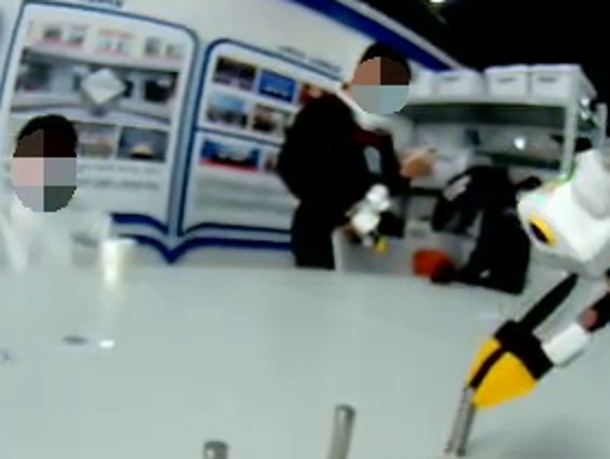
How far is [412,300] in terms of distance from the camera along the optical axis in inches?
42.93

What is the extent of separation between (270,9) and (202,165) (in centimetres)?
102.9

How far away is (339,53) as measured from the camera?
2940mm

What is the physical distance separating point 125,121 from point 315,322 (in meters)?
1.827

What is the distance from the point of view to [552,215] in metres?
0.286

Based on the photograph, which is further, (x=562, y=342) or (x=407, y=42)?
(x=407, y=42)

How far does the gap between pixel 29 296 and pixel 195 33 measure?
1.999 m

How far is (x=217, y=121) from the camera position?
2.480m

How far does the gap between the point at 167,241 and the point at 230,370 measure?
2036 mm

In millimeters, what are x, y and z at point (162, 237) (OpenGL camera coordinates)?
(-741, -15, -2366)

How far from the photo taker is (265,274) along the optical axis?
123.8 cm

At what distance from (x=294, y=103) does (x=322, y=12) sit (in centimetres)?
68.1

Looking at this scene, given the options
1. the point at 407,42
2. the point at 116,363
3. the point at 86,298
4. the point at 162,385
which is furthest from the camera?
the point at 407,42

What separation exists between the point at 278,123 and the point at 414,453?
255.6cm

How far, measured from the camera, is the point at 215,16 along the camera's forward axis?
235.6 centimetres

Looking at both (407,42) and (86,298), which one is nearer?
(86,298)

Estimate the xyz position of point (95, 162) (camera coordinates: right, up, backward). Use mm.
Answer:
(-1000, 370, -2080)

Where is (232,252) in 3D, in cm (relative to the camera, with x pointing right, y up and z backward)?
(-41.2, -12.3, -264.8)

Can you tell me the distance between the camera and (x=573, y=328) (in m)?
0.271

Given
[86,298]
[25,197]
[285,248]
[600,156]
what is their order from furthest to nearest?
[285,248] > [25,197] > [86,298] > [600,156]

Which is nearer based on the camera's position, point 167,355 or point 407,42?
point 167,355

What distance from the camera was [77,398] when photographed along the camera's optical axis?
338 millimetres

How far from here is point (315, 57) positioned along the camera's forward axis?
9.260 ft
